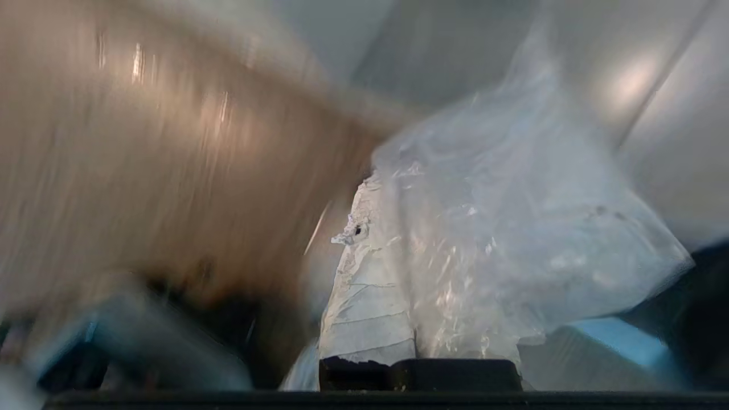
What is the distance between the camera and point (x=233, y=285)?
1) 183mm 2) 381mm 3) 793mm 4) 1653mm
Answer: 3
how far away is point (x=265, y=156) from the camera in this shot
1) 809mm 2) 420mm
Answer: 1
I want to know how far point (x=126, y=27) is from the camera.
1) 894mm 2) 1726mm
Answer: 1
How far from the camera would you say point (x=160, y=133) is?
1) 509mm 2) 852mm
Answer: 2
